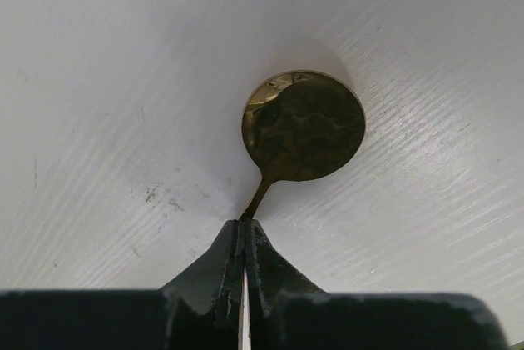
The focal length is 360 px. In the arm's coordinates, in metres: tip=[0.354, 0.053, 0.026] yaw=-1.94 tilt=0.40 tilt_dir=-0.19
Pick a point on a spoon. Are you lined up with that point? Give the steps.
Spoon: at (304, 114)
Spot straight below the gripper: (248, 210)
Offset right in the image ≈ 0.020 m
Offset up in the image ≈ 0.050 m
Image right, in the arm's axes = (cos(yaw), sin(yaw)) = (cos(-1.94), sin(-1.94)) = (-0.361, -0.933)
Image up, in the arm's axes = (-sin(yaw), cos(yaw)) = (0.933, -0.361)
Move = offset right × image right + offset up × image up = 0.020 × (-0.361, -0.933) + 0.050 × (0.933, -0.361) = (0.039, -0.037) m
Goal = tip + move = (0.354, 0.053) + (0.039, -0.037) = (0.393, 0.016) m
Distance to move = √(0.039² + (-0.037)²) = 0.054 m
Lined up (within 0.02 m)? 0.054 ≥ 0.02, so no
